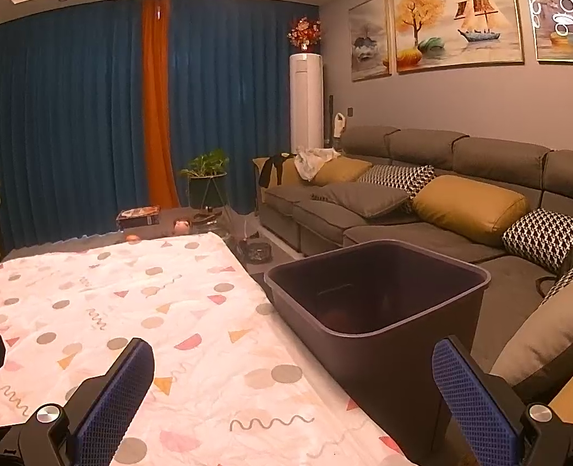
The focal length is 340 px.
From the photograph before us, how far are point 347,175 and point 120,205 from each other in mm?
2173

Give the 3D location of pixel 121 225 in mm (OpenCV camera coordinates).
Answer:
(-917, -49, 1745)

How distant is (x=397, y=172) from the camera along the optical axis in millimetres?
2131

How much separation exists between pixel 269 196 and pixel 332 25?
2.123 m

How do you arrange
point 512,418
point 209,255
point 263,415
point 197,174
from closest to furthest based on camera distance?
point 512,418, point 263,415, point 209,255, point 197,174

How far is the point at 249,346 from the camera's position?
37.2 cm

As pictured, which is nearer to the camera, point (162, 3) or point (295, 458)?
point (295, 458)

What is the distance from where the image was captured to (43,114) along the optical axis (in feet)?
8.372

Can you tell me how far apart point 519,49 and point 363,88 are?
167.6 cm

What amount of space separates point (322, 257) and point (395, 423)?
0.262 meters

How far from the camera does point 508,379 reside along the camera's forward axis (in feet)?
1.468

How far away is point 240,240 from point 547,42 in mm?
1998

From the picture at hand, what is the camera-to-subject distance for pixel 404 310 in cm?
50.4

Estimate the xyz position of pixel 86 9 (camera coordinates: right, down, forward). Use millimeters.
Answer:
(-2010, -2277, 2438)

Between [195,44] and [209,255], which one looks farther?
[195,44]

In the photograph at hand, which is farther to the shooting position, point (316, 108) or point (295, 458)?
point (316, 108)

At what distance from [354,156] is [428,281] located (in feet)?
8.574

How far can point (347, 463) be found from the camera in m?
0.214

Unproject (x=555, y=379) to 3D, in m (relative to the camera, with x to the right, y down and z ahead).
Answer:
(0.431, 0.229, 0.380)

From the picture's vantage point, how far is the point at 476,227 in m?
1.447

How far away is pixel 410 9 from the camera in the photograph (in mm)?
2155

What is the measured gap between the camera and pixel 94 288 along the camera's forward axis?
51.4 cm

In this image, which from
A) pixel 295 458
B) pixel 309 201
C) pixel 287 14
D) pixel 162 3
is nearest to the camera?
pixel 295 458
